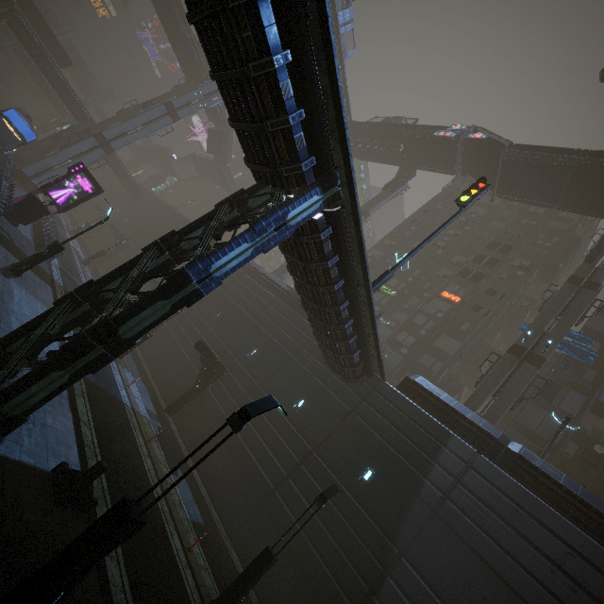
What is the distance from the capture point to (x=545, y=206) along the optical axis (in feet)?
101

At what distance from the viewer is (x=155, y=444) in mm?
15539

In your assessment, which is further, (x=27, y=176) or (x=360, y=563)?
(x=27, y=176)

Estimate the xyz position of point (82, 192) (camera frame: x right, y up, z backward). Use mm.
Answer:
(-16041, 8038, -22078)

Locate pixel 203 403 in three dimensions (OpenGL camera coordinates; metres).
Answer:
(-6.98, -7.18, -21.38)

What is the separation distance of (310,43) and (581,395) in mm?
30801

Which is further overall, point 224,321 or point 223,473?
point 224,321

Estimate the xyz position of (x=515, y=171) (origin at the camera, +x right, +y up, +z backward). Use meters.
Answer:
(21.44, 13.11, -30.30)

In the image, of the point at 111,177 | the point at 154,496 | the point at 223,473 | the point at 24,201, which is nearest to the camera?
the point at 154,496

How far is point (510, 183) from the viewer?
103ft

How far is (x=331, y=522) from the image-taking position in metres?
14.6

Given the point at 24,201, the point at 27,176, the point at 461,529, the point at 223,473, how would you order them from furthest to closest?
the point at 27,176
the point at 24,201
the point at 223,473
the point at 461,529

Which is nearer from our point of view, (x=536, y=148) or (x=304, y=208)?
(x=304, y=208)

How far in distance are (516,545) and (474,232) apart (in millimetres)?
38454

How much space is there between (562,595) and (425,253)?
3421 centimetres

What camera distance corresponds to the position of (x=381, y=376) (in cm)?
1928

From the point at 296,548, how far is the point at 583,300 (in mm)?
26812

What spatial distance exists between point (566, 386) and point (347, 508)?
72.0 feet

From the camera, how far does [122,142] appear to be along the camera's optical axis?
3584cm

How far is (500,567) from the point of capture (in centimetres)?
1210

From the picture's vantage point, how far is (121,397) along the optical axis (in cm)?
1596

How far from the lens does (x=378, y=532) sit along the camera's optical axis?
13867mm

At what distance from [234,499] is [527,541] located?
13732mm
